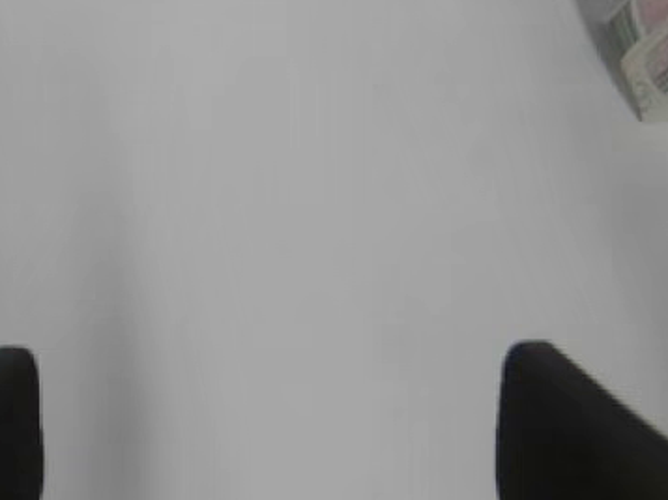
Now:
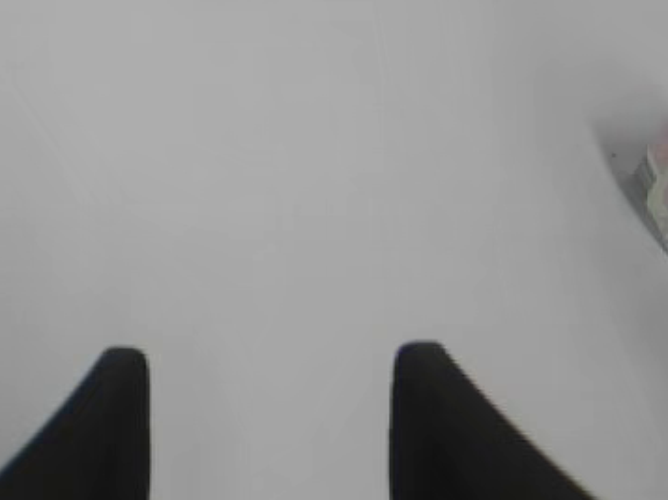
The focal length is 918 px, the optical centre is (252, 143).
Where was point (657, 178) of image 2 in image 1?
[641, 37]
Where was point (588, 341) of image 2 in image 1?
[553, 242]
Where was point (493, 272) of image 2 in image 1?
[447, 162]
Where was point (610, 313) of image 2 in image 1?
[577, 203]
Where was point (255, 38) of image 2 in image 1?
out of view
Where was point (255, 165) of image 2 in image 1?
[157, 36]
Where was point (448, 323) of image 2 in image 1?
[397, 234]
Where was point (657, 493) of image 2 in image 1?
hidden
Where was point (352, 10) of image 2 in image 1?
out of view
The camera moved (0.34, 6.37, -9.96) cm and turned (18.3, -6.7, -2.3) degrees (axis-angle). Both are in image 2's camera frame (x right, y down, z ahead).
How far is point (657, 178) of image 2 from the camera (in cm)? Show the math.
Match in image 1: (641, 37)
Lens distortion: small
Corrected for the turn = (641, 37) rotated by (-18.3, 6.7, 2.3) degrees = (782, 356)
Disparity in y = 356 - 178 = 178 px
Pixels from centre = 356 - 143 = 213 px
Depth = (focal length * move down - pixels from centre * move ahead) / disparity = (918 * 6.37 - 213 * (-9.96)) / 178 = (5847.66 - (-2121.48)) / 178 = 7969.14 / 178 = 44.8 cm
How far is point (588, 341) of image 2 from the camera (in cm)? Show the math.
Match in image 1: (553, 242)
Lens distortion: small
Corrected for the turn = (553, 242) rotated by (-18.3, 6.7, 2.3) degrees = (703, 591)
Disparity in y = 591 - 341 = 250 px
Pixels from centre = 591 - 143 = 448 px
Depth = (focal length * move down - pixels from centre * move ahead) / disparity = (918 * 6.37 - 448 * (-9.96)) / 250 = (5847.66 - (-4462.08)) / 250 = 10309.74 / 250 = 41.2 cm
